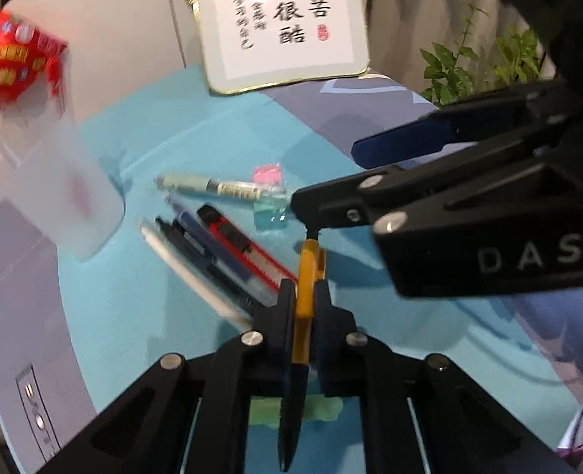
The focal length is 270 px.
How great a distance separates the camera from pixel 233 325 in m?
0.132

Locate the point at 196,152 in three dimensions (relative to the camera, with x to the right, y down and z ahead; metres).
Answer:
(-0.081, -0.069, 0.204)

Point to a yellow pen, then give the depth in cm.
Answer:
(308, 285), 12.0 cm

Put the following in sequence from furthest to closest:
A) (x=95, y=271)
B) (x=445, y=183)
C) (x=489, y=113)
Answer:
1. (x=95, y=271)
2. (x=489, y=113)
3. (x=445, y=183)

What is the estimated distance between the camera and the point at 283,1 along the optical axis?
197mm

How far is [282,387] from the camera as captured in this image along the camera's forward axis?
0.221 feet

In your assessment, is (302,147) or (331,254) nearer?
(331,254)

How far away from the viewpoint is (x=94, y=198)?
142 mm

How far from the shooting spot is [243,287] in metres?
0.141

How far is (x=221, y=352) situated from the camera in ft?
0.237

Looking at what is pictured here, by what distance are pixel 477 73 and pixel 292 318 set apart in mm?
731

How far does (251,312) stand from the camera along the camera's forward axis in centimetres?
13.2

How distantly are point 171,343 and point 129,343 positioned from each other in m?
0.031

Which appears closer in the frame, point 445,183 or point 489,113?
point 445,183

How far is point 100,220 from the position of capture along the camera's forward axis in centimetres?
15.2

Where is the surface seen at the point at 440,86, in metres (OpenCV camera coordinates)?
(0.282, -0.285, 0.383)

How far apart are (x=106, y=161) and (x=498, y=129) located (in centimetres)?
30.9

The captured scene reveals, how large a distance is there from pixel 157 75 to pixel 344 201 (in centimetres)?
57.7
